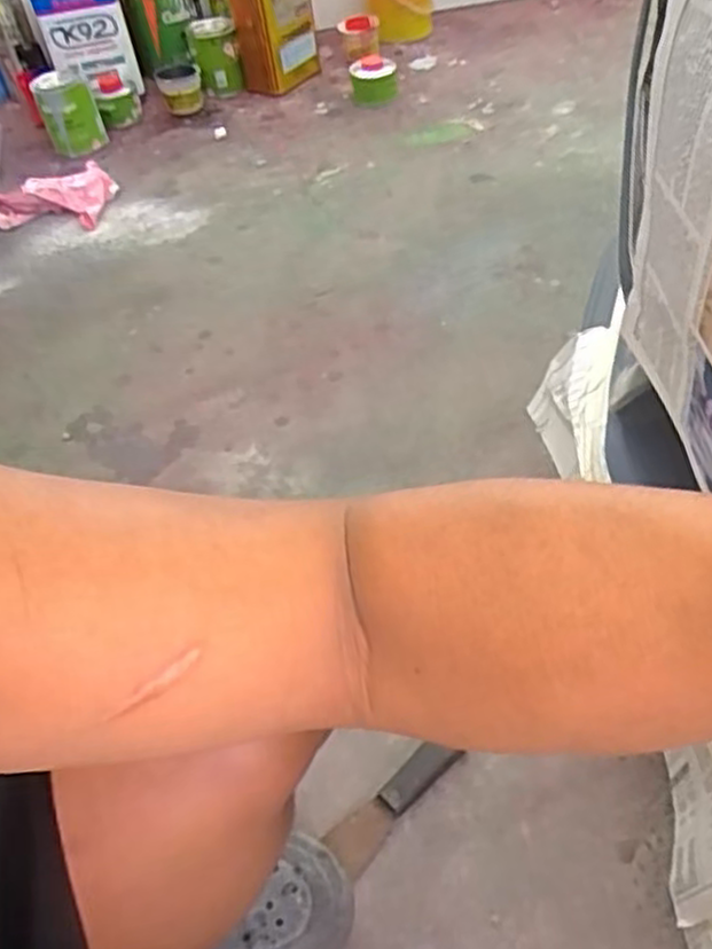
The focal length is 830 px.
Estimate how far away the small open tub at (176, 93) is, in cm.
169.6
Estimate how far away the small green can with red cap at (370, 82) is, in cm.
168.4
